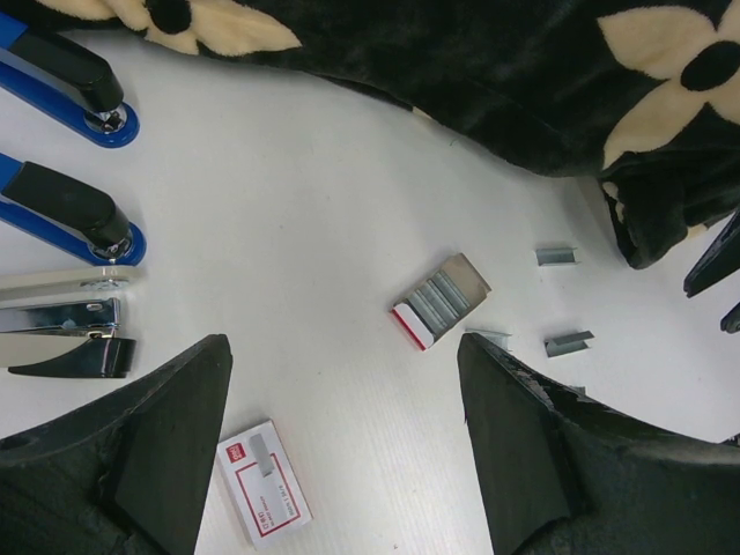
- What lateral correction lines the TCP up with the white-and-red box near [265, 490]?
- Left 5.1 centimeters.
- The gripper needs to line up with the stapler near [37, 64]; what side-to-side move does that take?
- Left 18.9 centimeters.
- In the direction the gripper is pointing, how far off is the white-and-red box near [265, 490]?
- 1.5 centimeters.
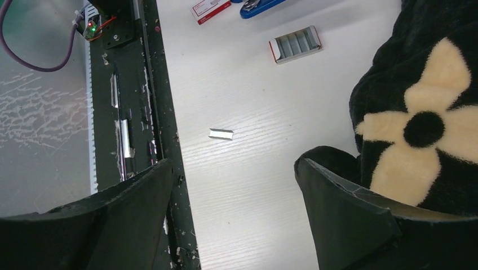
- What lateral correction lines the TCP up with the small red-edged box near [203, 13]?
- Left 6.0 centimeters.
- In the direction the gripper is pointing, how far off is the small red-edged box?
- 36.1 centimeters.
